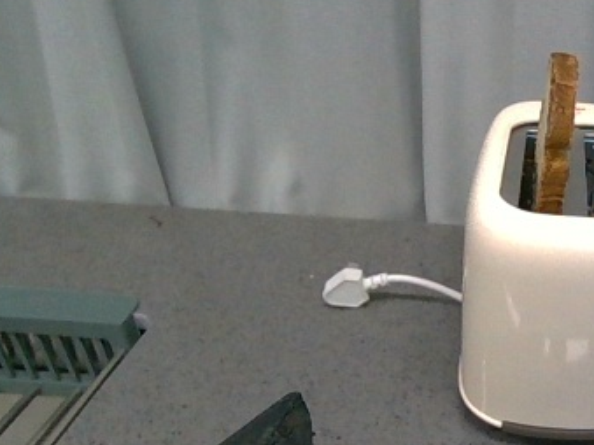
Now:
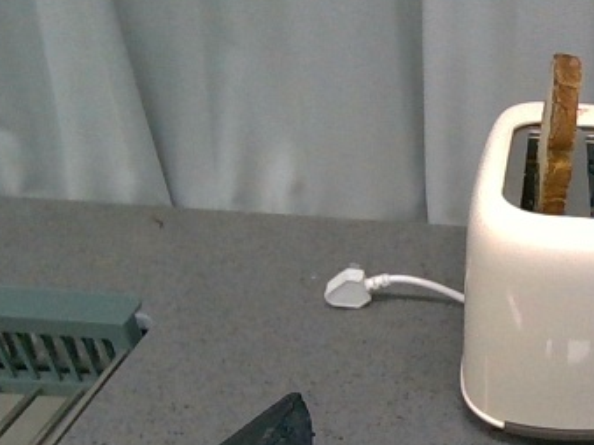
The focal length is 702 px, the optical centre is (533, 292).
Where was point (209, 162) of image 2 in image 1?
[207, 161]
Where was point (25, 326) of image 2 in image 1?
[23, 326]
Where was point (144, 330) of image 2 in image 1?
[142, 330]
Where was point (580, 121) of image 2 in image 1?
[578, 120]
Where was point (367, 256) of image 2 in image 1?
[365, 256]
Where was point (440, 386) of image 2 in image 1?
[438, 385]
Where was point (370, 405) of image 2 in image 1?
[368, 405]
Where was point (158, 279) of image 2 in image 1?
[156, 279]
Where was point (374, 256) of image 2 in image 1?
[372, 255]
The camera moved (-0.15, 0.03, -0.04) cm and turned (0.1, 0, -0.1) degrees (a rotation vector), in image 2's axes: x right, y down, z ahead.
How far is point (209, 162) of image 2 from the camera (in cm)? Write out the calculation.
In image 1: (207, 161)
Lens distortion: small
Without the rotation = (207, 161) rotated by (-0.1, 0, 0.1) degrees = (207, 162)
Disparity in x = 207 − 209 = -2 px, too small to triangulate
Depth by eye ≈ 71.2 cm
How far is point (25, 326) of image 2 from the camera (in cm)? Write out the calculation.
In image 1: (23, 326)
Lens distortion: too large to triangulate
Depth by eye ≈ 55.8 cm
